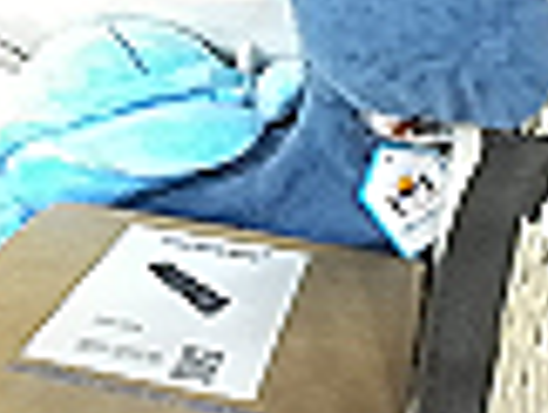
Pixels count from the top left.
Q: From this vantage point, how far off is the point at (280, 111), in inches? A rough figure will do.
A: I'd estimate 11 in.
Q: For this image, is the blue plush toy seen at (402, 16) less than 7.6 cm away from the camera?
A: nope
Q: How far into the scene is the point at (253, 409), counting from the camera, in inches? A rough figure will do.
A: The camera is 7 in from the point at (253, 409).
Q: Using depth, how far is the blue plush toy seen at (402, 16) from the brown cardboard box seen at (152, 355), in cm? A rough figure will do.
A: Somewhere around 13 cm.
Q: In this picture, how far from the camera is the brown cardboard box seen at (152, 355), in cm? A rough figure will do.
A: It's about 20 cm away.
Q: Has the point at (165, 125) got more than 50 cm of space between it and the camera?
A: nope
